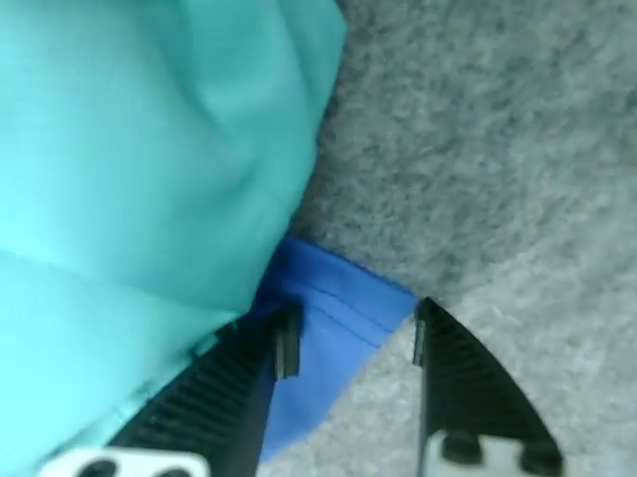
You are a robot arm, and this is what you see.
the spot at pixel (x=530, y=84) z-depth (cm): 9.2
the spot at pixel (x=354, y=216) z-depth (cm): 10.3
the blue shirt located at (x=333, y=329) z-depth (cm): 12.0
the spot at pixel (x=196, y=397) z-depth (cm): 9.1
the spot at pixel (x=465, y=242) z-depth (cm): 10.7
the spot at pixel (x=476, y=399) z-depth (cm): 8.9
